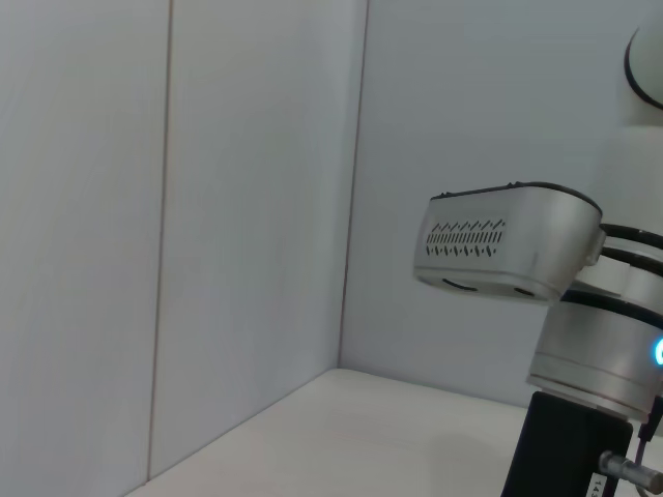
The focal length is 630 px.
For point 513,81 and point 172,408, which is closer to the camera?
point 172,408

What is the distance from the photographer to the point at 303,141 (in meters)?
0.676

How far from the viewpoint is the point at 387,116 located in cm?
79.1

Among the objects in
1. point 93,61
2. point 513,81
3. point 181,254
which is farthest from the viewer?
point 513,81

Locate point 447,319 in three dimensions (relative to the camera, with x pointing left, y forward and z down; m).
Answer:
(-0.154, 0.793, 0.086)

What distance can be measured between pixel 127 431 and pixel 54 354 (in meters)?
0.107

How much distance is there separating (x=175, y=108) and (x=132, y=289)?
0.140m

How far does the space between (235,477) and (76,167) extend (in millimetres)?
293

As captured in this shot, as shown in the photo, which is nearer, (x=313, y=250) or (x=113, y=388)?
(x=113, y=388)

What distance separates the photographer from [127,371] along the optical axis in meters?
0.470

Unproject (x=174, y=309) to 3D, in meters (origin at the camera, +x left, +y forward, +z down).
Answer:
(0.121, 0.511, 0.047)

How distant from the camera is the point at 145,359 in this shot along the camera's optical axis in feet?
1.595

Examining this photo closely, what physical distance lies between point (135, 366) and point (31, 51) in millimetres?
233

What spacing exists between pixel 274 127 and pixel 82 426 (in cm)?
32.3

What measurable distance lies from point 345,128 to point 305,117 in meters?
0.111

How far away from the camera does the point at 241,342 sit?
0.617 m

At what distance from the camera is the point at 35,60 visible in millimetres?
361

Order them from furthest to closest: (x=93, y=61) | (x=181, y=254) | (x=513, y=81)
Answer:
(x=513, y=81) → (x=181, y=254) → (x=93, y=61)

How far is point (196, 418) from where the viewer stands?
56.4cm

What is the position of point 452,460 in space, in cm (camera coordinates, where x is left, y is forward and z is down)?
(-12.2, 60.7, 20.0)

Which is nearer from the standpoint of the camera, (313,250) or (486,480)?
(486,480)

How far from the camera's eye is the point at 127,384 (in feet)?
1.549

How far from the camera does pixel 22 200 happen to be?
36.5 cm
